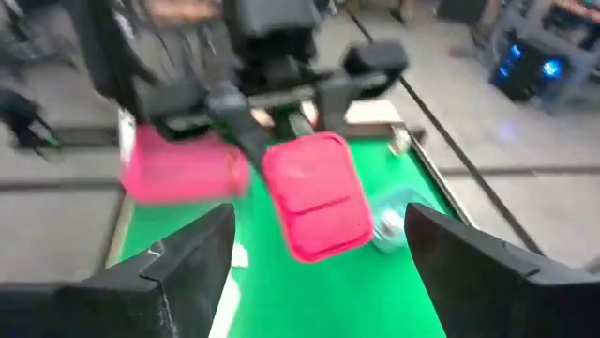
From the viewpoint of this photo, the tin seen at <319, 192> is 0.17 m away.
The spot at pixel <112, 173> is at a depth of 1.73 m.
From where the picture was taken, the spot at pixel <487, 103> is about 2.94 m away.
